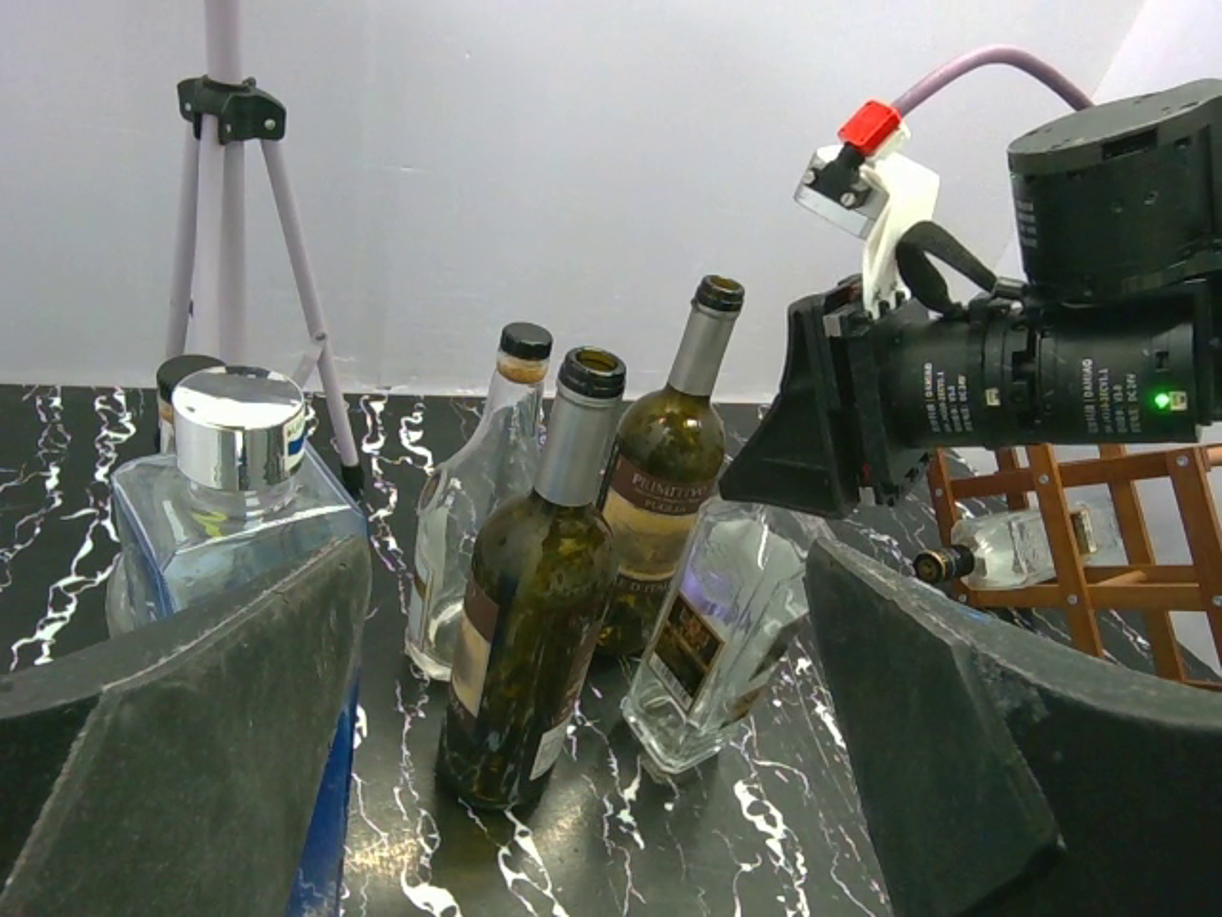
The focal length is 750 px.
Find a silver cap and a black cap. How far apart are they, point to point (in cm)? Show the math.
Silver cap: at (239, 415), depth ~ 20.2 cm
Black cap: at (592, 371), depth ~ 31.3 cm
Difference in the image plane ~ 9.9 cm
Depth difference = 31.3 - 20.2 = 11.1 cm
Distance = sqrt(difference in the image plane**2 + depth difference**2) = sqrt(9.9**2 + 11.1**2) = 14.9 cm
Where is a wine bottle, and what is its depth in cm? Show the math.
Location: (545, 553)
Edges: (472, 560), (606, 597)
Span in the image = sqrt((606 - 472)**2 + (597 - 560)**2) = 139 px
Real span ~ 6.9 cm
Depth = focal length * real span / span in the image = 750 * 6.9 / 139 = 37.2 cm
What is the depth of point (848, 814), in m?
0.505
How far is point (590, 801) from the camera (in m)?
0.471
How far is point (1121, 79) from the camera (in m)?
0.850
